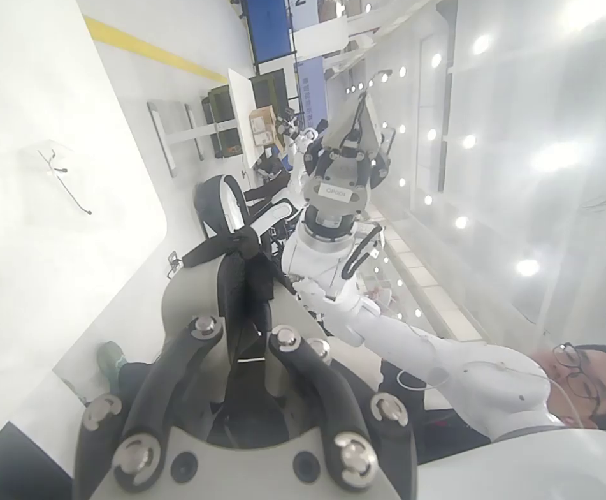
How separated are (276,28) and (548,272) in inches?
237.15

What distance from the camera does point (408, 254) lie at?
673.3 centimetres

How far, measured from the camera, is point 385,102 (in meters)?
7.055

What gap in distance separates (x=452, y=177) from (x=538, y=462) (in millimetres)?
6048

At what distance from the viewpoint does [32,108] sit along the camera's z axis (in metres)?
0.303

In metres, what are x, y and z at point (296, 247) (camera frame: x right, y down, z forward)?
(-0.014, -0.003, 0.402)

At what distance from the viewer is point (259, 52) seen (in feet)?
19.026

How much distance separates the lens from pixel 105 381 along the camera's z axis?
1085 millimetres

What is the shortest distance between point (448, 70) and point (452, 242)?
9.774 feet

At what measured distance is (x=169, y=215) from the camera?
1.876m

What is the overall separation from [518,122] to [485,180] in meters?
0.856

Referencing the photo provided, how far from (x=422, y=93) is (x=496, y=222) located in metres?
2.978

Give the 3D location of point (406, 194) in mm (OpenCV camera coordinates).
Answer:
(2181, -1209, 6950)

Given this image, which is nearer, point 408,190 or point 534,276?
point 534,276

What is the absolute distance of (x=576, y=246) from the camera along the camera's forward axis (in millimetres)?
4126

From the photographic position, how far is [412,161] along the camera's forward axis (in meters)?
6.675

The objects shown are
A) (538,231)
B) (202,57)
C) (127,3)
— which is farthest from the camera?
(538,231)

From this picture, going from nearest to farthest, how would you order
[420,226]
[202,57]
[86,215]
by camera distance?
1. [86,215]
2. [202,57]
3. [420,226]

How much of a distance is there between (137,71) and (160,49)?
56.2cm

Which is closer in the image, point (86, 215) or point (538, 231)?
point (86, 215)

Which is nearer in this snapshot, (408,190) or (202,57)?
(202,57)

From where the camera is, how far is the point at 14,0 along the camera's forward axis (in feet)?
0.992

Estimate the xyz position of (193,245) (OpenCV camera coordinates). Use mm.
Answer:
(-909, -30, 2175)
